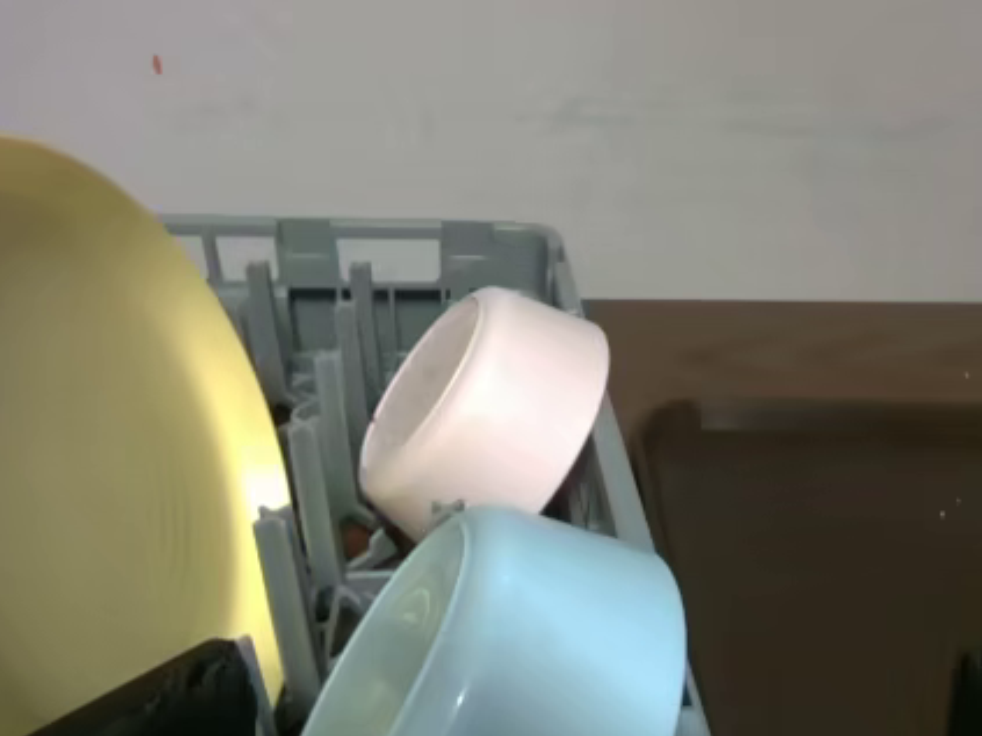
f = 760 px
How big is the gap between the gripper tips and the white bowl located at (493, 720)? approximately 6.6 cm
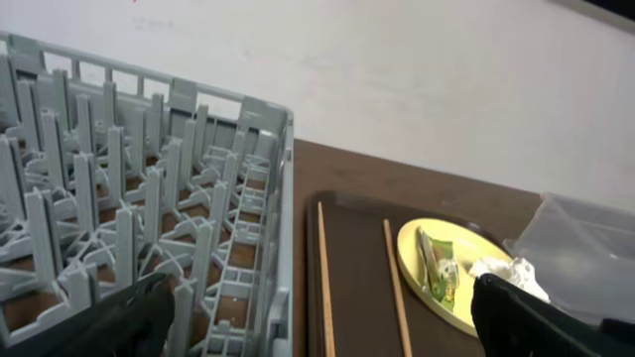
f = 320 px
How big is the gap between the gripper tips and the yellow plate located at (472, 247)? approximately 42.4 cm
